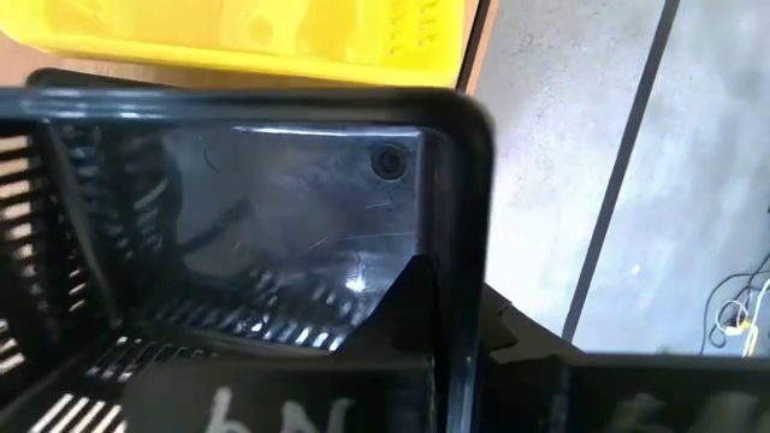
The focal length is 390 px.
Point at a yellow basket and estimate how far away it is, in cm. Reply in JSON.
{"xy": [277, 40], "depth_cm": 18.7}
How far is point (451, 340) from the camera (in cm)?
7.2
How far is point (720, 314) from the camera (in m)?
1.924
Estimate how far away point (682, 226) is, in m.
1.681
